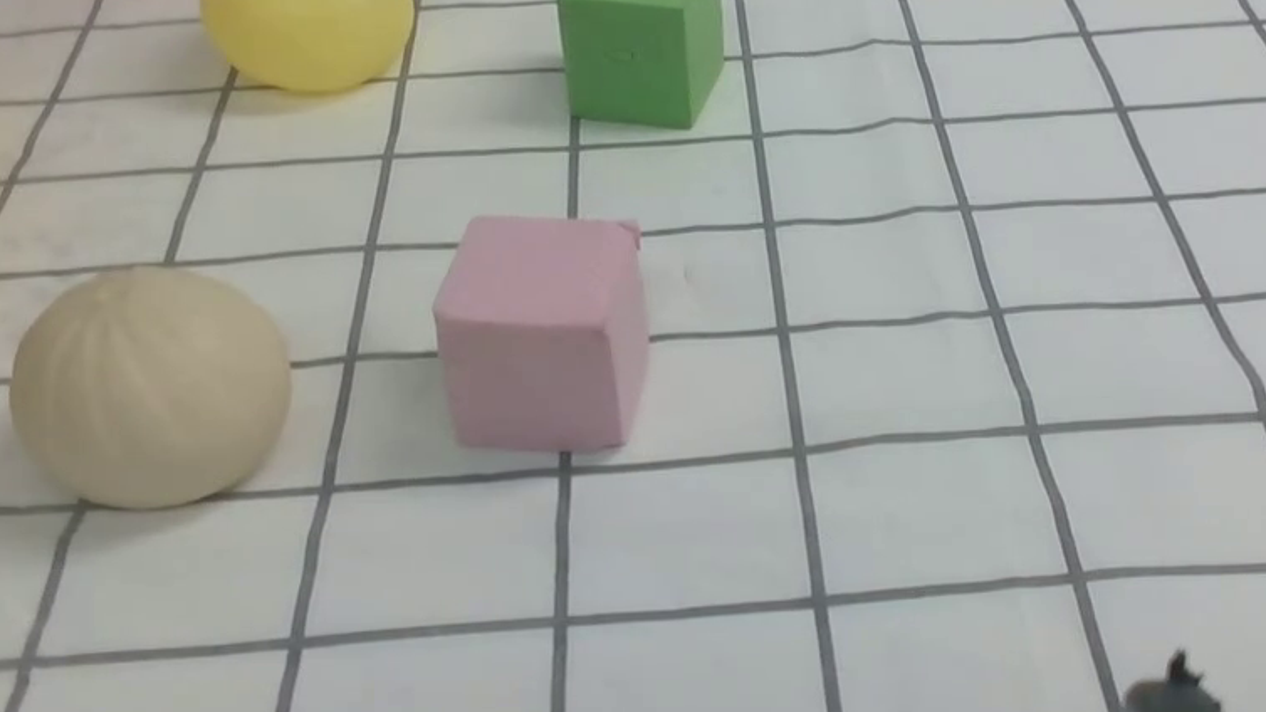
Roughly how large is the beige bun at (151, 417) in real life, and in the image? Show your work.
True size: about 4.7 cm
Endpoints: (151, 266), (151, 509)
Apparent size = 509 - 266 = 243 px
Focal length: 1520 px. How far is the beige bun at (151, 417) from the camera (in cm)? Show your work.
Distance from the camera = focal length * true size / apparent size = 1520 * 4.7 / 243 = 29.4 cm
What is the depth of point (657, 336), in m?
0.338
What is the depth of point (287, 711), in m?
0.268
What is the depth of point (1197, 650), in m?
0.266
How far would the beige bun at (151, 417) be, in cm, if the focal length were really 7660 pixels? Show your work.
Distance from the camera = focal length * true size / apparent size = 7660 * 4.7 / 243 = 148.2 cm
